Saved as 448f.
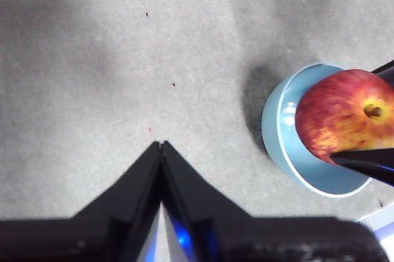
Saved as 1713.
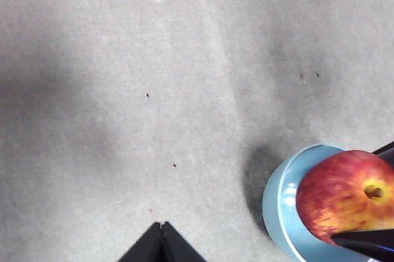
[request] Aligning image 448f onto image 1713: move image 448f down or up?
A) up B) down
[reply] B
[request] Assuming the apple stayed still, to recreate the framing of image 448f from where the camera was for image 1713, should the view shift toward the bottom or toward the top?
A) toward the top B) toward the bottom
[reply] B
